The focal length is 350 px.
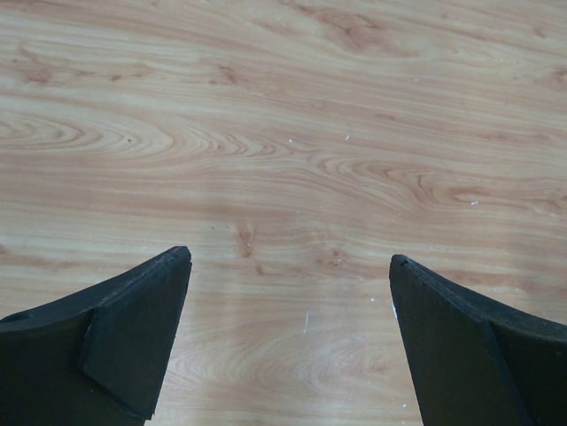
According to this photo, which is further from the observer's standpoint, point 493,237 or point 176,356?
point 493,237

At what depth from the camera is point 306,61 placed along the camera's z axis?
39.6 centimetres

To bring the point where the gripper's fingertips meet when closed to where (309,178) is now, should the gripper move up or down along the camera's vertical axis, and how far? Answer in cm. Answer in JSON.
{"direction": "up", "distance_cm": 5.7}

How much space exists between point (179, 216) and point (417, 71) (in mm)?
331

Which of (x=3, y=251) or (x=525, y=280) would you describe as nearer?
(x=3, y=251)

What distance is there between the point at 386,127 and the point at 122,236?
0.987 feet

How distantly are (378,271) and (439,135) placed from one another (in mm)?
183

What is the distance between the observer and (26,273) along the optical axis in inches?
11.52

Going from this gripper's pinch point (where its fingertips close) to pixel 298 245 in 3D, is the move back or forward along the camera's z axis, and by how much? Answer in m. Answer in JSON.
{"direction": "forward", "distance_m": 0.195}

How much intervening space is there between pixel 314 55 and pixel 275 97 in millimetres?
75

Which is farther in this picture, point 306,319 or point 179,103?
point 179,103

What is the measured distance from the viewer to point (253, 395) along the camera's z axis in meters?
0.30

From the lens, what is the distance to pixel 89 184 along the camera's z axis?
0.32 m

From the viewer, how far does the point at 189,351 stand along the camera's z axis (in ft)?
0.99

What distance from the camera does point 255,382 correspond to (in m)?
0.31

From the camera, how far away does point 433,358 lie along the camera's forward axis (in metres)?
0.10

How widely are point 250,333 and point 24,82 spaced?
322mm

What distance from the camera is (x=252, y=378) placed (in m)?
0.31

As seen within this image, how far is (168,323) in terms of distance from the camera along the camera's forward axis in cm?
12.7

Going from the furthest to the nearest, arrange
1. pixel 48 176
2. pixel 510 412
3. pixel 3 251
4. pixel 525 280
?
pixel 525 280 → pixel 48 176 → pixel 3 251 → pixel 510 412

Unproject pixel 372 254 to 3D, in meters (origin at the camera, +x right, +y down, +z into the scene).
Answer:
(0.086, 0.039, 0.357)

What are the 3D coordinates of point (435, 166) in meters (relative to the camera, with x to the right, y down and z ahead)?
(0.168, -0.057, 0.396)

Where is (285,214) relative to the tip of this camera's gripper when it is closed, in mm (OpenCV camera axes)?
(-3, -20, 199)

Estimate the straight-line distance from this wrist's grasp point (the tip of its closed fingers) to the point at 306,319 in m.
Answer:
0.20

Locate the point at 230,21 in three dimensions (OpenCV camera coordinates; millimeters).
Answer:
(-66, -220, 388)

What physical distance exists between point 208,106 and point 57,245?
0.19 m

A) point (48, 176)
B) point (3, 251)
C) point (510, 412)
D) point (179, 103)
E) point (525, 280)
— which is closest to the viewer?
point (510, 412)
